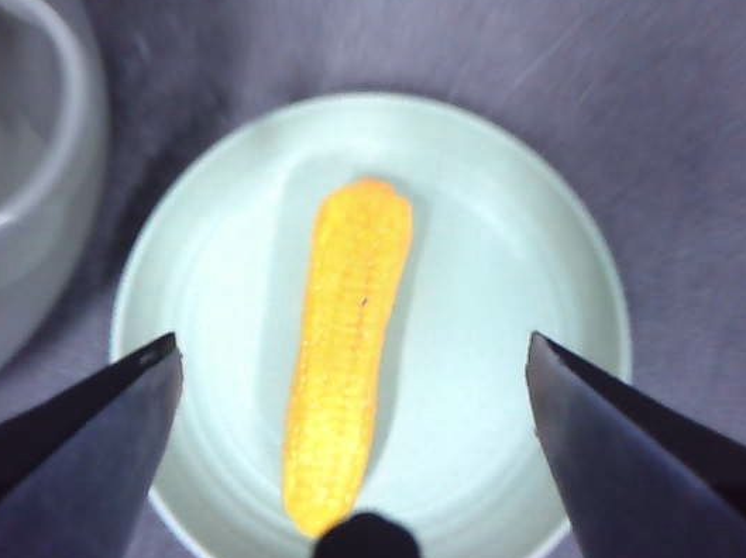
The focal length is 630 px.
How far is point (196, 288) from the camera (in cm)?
27.2
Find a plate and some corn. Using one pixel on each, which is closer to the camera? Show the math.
Plate: pixel (516, 272), depth ≈ 27.6 cm
Corn: pixel (349, 345), depth ≈ 23.7 cm
Comparison: 23.7 < 27.6
Closer: corn
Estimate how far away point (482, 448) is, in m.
0.266
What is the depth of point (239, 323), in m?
0.273
